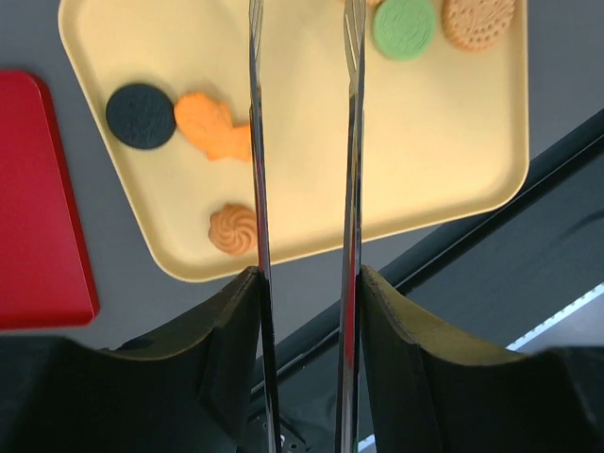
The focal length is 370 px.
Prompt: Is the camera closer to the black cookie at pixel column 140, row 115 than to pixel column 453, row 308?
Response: yes

